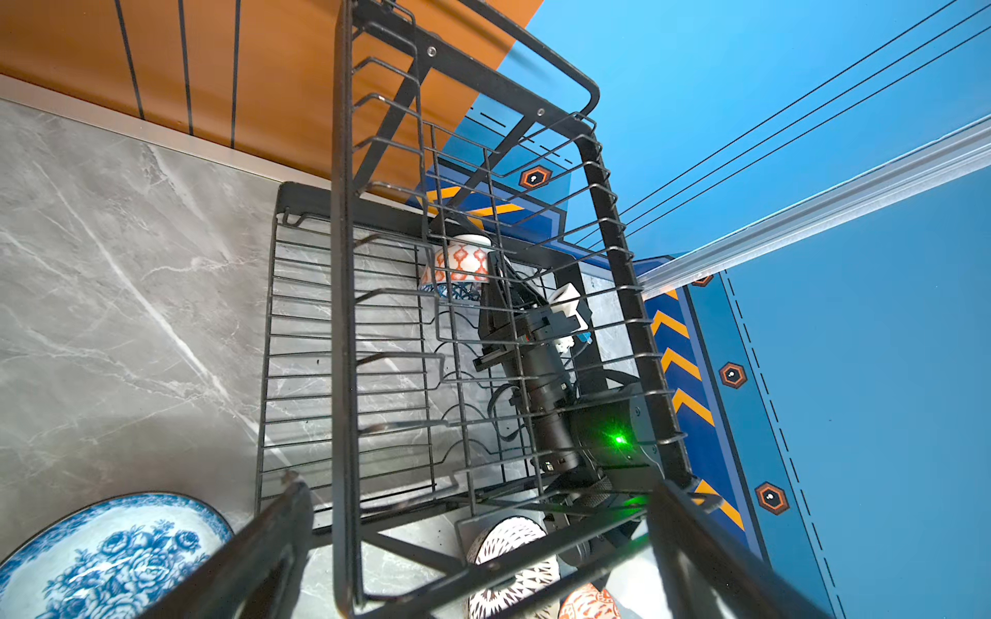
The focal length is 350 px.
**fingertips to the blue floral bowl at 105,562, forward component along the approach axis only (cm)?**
Something like 7.4 cm.

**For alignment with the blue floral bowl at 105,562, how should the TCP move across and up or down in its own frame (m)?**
The gripper should go 0.246 m to the left and 0.156 m down.

